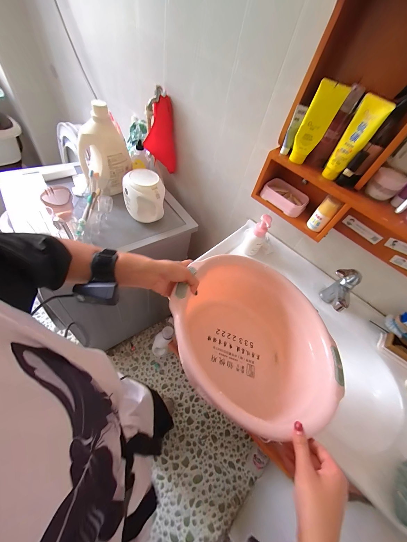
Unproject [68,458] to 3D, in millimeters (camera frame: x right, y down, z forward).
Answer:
(-121, 168, 193)

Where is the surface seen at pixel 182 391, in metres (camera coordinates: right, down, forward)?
(-0.123, 0.705, 1.263)

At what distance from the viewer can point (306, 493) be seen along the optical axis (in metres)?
0.262

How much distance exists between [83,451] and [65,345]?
0.108 meters

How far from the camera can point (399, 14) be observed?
17.71 inches

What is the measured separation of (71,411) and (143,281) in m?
0.203

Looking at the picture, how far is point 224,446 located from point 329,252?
3.646 feet

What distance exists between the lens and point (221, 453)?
1121 mm

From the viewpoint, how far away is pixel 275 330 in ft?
1.831

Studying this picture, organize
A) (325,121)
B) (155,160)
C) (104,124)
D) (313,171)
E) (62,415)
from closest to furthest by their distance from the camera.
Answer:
(62,415), (325,121), (313,171), (104,124), (155,160)

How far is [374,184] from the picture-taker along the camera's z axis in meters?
0.489

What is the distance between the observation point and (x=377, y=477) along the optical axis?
0.496 meters

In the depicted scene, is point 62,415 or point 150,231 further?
point 150,231

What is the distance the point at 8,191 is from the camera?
0.910 m

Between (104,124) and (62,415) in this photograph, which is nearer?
(62,415)

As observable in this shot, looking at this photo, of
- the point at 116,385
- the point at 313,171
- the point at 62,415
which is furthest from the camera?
the point at 313,171

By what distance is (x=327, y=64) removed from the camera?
496 mm

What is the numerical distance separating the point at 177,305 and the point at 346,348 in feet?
2.202

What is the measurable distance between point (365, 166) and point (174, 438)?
1381 millimetres

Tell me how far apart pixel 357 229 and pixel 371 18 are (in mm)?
449

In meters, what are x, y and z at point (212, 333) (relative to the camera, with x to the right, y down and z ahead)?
(0.021, 0.156, 0.534)

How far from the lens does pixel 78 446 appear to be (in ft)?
0.678
